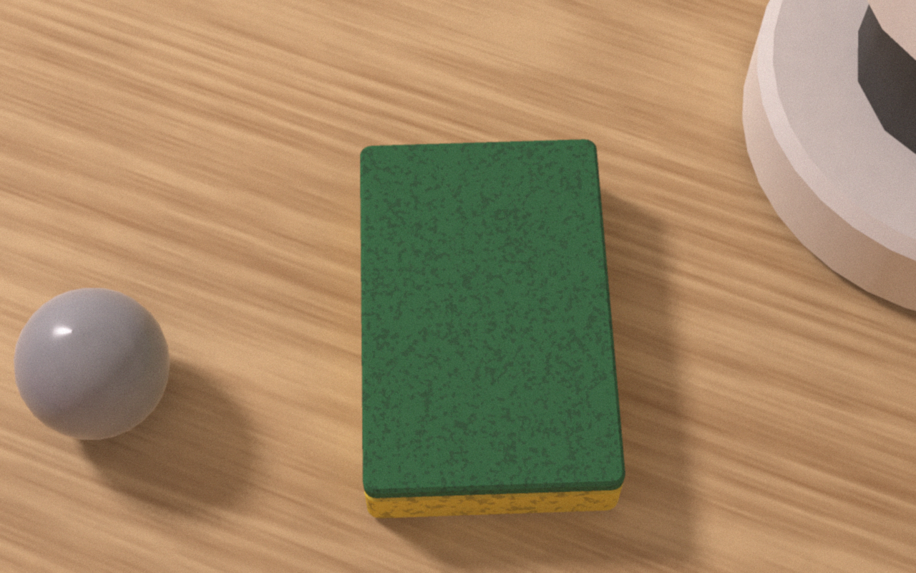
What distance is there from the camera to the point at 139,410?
0.42 m

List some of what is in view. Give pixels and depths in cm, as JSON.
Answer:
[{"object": "ball", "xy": [91, 363], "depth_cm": 41.3}]

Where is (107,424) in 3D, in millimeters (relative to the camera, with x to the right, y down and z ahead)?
(-96, 38, 422)

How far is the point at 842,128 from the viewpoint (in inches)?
17.84

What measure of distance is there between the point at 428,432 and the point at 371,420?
16mm

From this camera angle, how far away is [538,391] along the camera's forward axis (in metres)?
0.43

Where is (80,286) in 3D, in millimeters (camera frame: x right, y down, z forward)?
(-115, 0, 469)

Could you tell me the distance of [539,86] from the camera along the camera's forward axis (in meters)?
0.50

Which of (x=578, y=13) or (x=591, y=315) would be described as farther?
(x=578, y=13)

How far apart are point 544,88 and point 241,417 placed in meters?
0.15

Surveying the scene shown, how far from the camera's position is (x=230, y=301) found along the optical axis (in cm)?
46.7

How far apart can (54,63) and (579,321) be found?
7.81 inches

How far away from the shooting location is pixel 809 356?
1.505 feet

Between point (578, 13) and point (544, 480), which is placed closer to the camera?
point (544, 480)

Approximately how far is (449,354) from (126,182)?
126 millimetres

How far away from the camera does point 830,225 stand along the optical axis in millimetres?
452

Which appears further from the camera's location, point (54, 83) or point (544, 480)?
point (54, 83)

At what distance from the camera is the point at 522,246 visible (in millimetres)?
448
